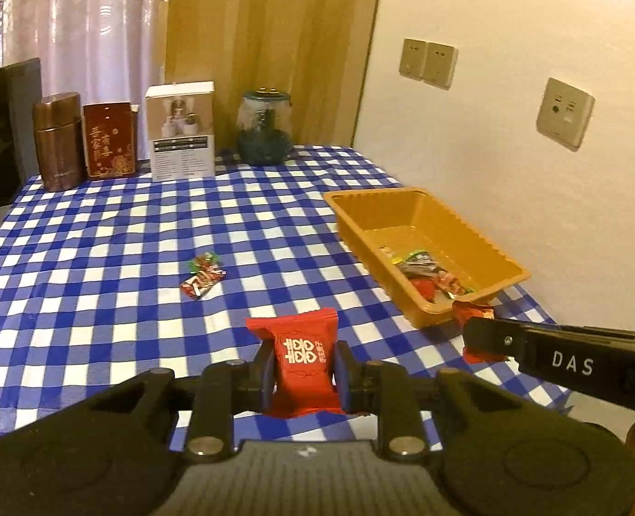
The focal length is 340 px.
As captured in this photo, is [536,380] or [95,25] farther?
[95,25]

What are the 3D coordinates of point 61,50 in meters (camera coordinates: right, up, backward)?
(-1.117, 0.931, -0.986)

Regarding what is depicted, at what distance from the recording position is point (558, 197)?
42.6cm

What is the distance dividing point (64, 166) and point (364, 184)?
2.132ft

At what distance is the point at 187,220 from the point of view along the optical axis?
1.781 ft

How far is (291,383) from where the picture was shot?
135mm

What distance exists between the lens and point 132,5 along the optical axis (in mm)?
1016

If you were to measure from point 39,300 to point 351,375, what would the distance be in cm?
44.1

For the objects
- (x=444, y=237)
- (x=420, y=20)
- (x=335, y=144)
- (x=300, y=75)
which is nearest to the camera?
(x=444, y=237)

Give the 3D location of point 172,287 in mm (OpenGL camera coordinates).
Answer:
(-185, -38, -412)

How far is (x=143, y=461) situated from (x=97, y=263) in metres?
0.47

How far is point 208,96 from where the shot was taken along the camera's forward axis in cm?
57.7

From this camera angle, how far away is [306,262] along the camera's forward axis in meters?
0.49

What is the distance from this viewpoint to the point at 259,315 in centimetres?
39.6

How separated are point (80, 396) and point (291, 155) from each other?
705mm

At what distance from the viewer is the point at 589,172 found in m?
0.37

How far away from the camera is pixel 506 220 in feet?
1.73

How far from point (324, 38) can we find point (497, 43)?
1.422 ft

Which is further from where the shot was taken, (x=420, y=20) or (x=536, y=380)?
(x=420, y=20)

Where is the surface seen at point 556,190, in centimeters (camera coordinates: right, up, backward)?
(36.7, 10.4, -42.7)

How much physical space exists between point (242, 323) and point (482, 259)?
36.7 centimetres

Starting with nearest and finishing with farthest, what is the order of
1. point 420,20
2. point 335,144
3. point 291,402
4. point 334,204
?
point 291,402 → point 334,204 → point 420,20 → point 335,144

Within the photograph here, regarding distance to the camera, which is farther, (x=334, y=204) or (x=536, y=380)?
(x=334, y=204)
